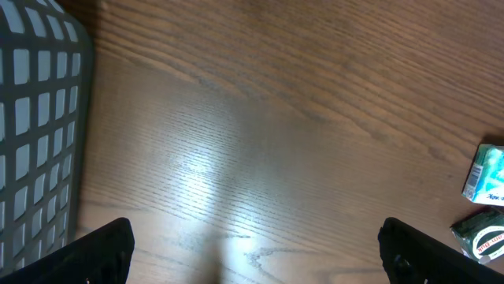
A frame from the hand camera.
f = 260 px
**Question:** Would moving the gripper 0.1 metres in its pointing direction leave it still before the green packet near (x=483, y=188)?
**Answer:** Yep.

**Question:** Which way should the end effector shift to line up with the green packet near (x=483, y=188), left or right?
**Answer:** right

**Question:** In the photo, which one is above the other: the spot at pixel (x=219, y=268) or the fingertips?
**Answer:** The fingertips.

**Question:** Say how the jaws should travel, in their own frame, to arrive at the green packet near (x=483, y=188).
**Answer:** 0.297 metres to the right; 0.125 metres down; 0.196 metres forward.

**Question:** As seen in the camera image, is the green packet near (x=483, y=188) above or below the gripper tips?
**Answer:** Above.

